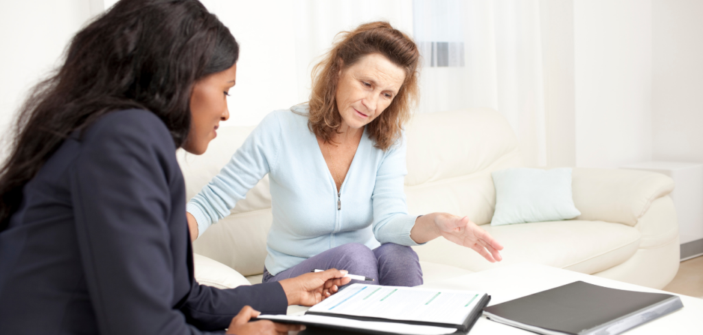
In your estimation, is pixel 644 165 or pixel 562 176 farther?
pixel 644 165

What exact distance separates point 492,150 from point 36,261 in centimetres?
228

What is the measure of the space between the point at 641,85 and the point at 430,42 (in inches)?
67.8

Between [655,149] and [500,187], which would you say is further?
[655,149]

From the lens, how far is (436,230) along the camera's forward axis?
1.25 m

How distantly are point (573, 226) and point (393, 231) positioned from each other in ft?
3.55

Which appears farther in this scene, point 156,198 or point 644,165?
point 644,165

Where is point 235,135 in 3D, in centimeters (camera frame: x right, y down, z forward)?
(-41, -11, 181)

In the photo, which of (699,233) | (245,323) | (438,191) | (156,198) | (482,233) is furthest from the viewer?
(699,233)

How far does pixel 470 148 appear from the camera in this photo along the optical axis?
250 cm

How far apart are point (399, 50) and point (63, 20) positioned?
1330 mm

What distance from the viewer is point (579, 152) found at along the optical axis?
3.55 m

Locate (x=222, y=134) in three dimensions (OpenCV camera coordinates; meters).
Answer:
(-0.45, -0.12, 1.80)

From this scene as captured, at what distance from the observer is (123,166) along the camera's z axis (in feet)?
1.81

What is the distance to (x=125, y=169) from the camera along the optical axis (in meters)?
0.55

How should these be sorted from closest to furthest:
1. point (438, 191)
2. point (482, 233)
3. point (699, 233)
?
point (482, 233) → point (438, 191) → point (699, 233)

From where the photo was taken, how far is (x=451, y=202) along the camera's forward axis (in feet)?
7.52

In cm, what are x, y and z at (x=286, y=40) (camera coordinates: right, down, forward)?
(-31, -60, 242)

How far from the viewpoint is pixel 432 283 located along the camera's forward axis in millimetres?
1110

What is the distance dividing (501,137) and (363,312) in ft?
6.65

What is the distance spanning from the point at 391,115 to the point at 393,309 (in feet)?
2.85

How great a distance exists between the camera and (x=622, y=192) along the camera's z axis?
221cm

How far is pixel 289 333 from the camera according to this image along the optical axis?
822mm
